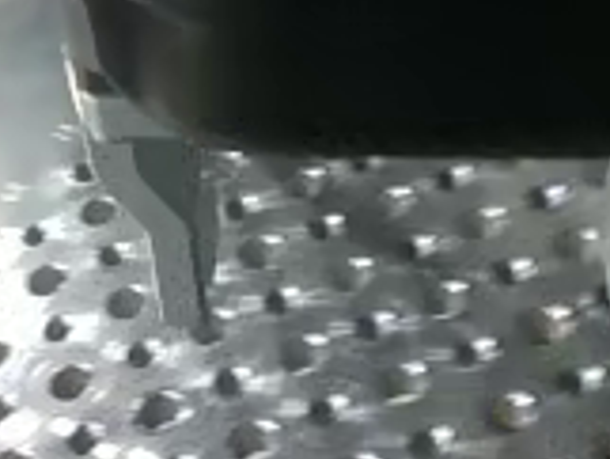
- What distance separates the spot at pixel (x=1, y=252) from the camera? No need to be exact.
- 25 centimetres
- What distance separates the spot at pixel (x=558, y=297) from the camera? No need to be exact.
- 21 centimetres
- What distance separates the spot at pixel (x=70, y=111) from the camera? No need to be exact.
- 27 centimetres
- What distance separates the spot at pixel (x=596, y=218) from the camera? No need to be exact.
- 22 centimetres
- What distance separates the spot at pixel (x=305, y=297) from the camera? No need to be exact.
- 22 centimetres
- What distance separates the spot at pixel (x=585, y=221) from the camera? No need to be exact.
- 22 centimetres
